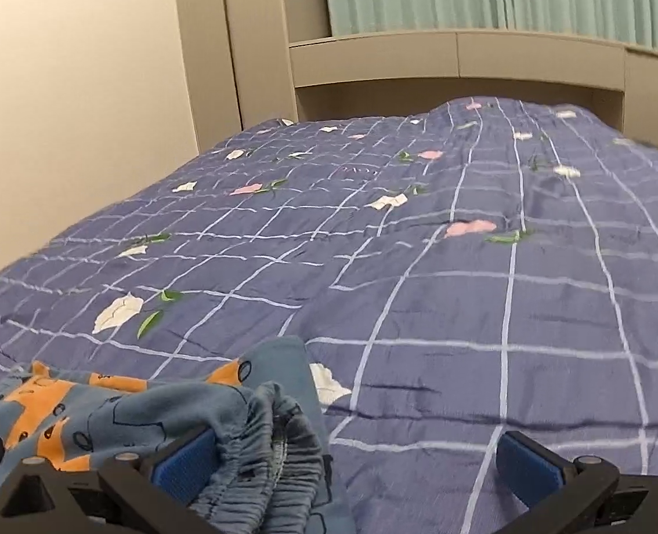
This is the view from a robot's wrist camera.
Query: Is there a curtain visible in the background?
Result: Yes, there is.
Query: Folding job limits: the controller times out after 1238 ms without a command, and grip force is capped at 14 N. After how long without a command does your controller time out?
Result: After 1238 ms
Query: Does the spot at pixel column 167, row 148 lie farther from the camera than the pants at column 63, row 415? Reply YES or NO.
Result: YES
Query: what is distance between the spot at pixel column 167, row 148 and the pants at column 63, row 415
Report lengths in centimeters.
Result: ~183.9 centimetres
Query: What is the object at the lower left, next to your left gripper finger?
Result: It is a folded blue-grey garment with an elastic waistband and orange animal prints.
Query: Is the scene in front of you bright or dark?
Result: Bright
